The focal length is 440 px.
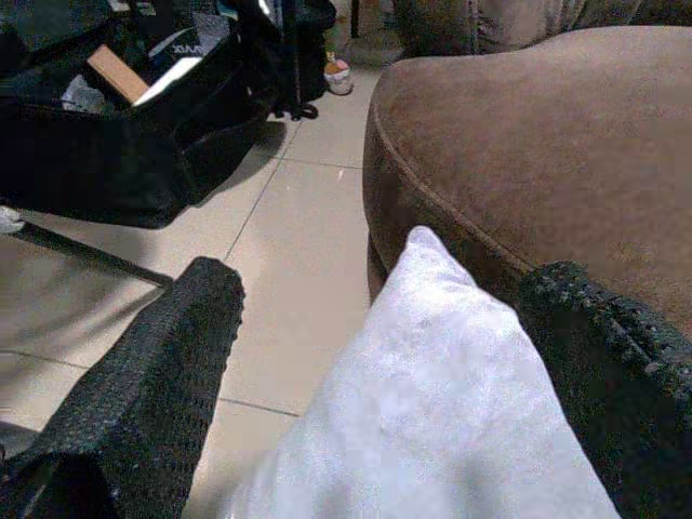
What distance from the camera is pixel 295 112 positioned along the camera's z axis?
1077 millimetres

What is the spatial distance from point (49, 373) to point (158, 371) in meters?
0.713

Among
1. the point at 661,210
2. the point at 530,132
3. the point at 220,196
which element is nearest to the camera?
the point at 661,210

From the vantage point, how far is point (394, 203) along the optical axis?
0.383 meters

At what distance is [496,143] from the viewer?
32.5 cm

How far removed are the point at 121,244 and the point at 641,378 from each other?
33.99 inches

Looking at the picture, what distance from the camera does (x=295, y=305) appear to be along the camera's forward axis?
70.1 centimetres

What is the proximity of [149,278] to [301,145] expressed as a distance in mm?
480

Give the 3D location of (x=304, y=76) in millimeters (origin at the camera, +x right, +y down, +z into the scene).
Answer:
(-104, -439, 1076)

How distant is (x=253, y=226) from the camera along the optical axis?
2.710ft

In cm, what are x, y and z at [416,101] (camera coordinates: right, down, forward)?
(6.3, -13.7, 39.1)

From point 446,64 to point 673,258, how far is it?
0.278 m

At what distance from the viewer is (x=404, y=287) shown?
1.030 ft

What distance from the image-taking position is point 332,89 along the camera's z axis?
1.173 meters

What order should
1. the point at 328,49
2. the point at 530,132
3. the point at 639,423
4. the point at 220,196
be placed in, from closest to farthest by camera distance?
the point at 639,423, the point at 530,132, the point at 220,196, the point at 328,49

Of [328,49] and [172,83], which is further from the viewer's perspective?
[328,49]

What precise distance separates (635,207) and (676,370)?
245 mm

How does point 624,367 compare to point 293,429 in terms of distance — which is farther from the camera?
point 293,429

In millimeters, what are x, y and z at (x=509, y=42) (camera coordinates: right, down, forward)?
(173, -222, 457)

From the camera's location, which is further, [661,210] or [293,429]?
[293,429]

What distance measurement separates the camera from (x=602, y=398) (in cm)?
7.4

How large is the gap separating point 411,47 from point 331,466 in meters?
0.409

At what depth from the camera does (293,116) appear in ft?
3.548
